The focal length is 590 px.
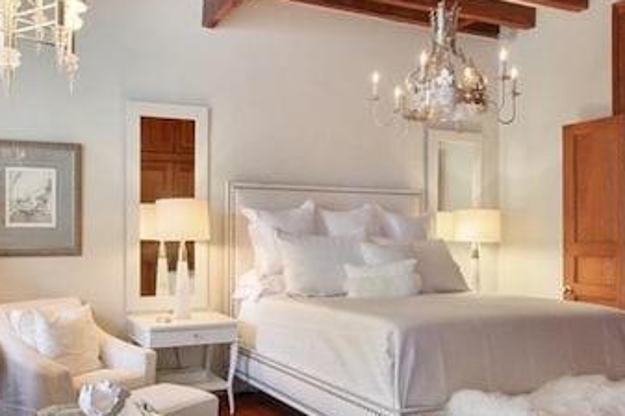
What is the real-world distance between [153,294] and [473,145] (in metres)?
3.21

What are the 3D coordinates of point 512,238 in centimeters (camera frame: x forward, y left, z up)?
(560, -172, -28)

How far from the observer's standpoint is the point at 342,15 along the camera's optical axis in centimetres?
497

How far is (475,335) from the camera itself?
285 centimetres

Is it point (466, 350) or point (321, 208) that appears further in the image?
point (321, 208)

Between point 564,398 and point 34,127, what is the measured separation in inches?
128

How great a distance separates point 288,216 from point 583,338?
1.98 meters

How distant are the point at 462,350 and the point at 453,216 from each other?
2549 mm

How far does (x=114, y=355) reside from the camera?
3.20 m

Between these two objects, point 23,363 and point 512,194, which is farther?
point 512,194

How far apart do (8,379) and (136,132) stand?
1.84 m

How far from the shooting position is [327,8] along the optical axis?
188 inches

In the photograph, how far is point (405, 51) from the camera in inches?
207

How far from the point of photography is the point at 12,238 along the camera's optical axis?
3.51 metres

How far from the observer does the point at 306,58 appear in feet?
15.7

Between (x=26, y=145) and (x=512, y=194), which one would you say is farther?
(x=512, y=194)

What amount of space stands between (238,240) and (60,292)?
1.32m

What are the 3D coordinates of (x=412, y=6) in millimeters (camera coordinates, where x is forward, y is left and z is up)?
(4649, -704, 1474)

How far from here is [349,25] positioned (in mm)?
5000

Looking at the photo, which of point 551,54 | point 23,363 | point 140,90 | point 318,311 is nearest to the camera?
point 23,363

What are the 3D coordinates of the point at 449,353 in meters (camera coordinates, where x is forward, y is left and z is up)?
(2.77, -0.60, -0.66)

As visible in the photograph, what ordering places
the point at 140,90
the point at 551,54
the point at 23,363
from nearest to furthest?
the point at 23,363, the point at 140,90, the point at 551,54

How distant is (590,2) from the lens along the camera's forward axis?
16.4 feet
